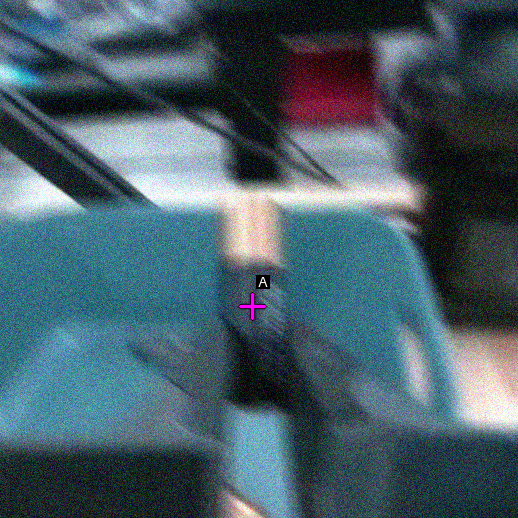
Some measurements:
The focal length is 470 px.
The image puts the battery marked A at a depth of 100 mm.
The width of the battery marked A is 13 mm.
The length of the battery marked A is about 49 mm.
